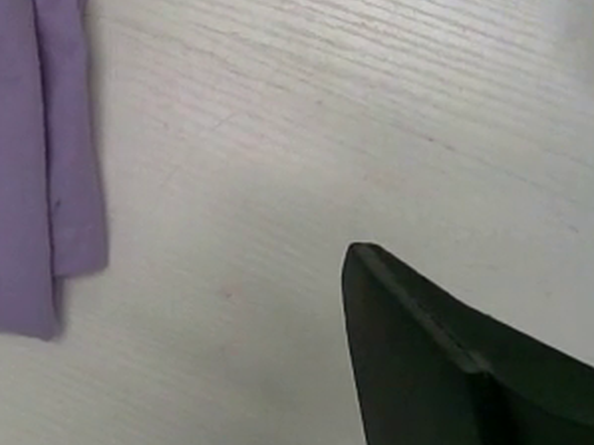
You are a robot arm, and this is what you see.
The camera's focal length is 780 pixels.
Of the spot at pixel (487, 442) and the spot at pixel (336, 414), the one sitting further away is the spot at pixel (336, 414).
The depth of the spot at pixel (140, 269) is 31 centimetres.
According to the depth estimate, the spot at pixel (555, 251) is 30 centimetres from the camera.
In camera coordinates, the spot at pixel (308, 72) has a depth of 30 centimetres.
